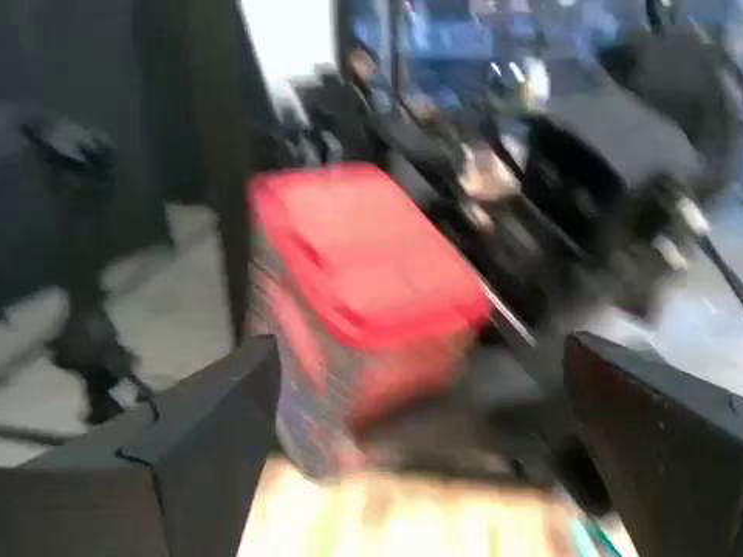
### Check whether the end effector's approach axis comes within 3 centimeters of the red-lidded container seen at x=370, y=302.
Yes.

